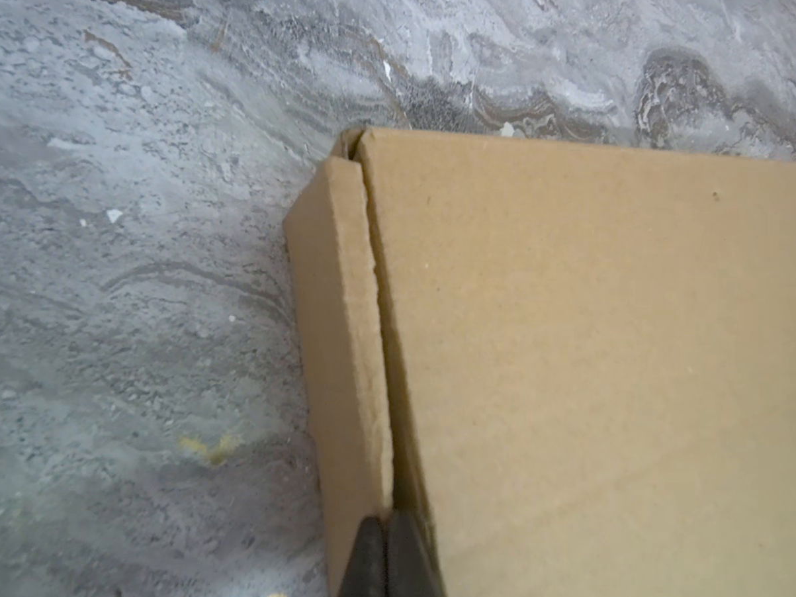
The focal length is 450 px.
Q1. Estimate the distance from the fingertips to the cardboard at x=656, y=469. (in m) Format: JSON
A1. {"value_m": 0.092}

